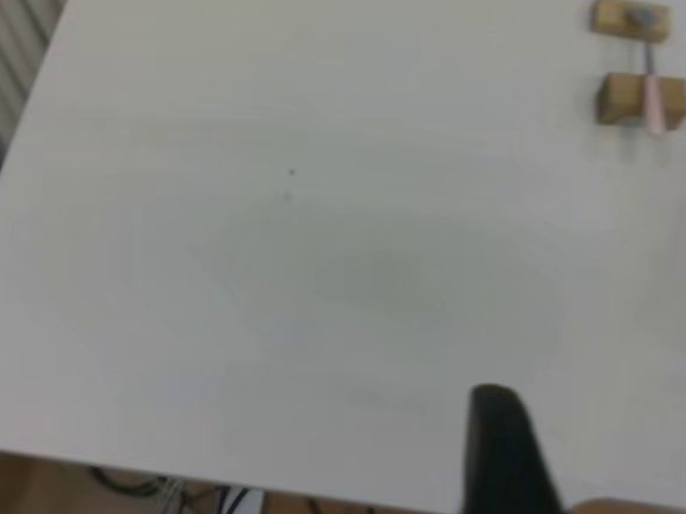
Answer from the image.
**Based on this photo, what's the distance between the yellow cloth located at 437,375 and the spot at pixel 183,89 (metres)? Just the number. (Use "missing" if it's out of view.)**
missing

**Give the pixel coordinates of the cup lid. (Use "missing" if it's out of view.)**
missing

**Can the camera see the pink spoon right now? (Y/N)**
Y

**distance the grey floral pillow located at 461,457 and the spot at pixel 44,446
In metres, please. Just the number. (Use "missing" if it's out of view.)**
missing

